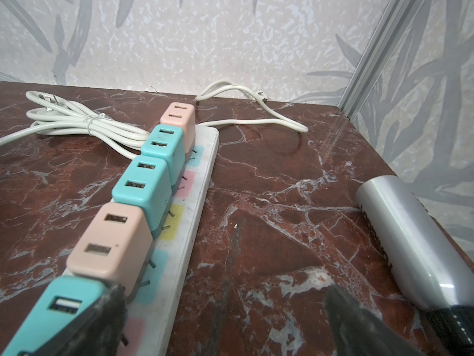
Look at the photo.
Operator: Horizontal alignment with the pink charger plug at pixel (109, 243) requires moving which way, left or right?
Options: left | right
Robot: left
Operator: The white power strip at pixel (187, 246) on the left side of the tool?
Options: Yes | No
Robot: Yes
Operator: Tell me whether the coloured squares at pixel (172, 227) or the silver cylinder at pixel (413, 243) is closer to the end effector's fingertips.
Options: the coloured squares | the silver cylinder
Robot: the coloured squares
Operator: What's the image-vertical offset of the pink charger plug at pixel (109, 243) from the gripper's line in the wrist camera?
Robot: 0.5 inches up
Operator: How far in front of the tool tip does the white power strip at pixel (187, 246) sit along the approach axis, ignoring sideways offset?
Options: 1.3 inches | 2.3 inches | 0.7 inches
Robot: 2.3 inches
